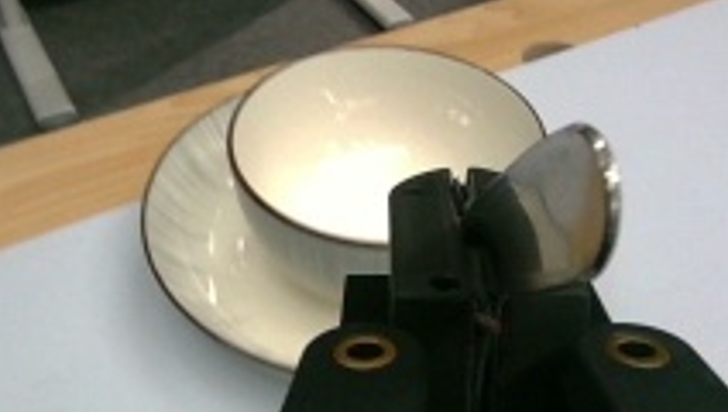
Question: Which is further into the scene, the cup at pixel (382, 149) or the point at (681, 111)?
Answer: the point at (681, 111)

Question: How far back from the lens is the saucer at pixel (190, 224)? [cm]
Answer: 31.0 centimetres

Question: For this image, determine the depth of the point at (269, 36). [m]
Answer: 1.639 metres

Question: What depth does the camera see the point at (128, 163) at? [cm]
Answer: 39.5 centimetres

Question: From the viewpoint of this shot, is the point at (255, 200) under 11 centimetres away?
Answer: no

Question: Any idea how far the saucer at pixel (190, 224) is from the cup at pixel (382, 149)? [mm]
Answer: 86 millimetres

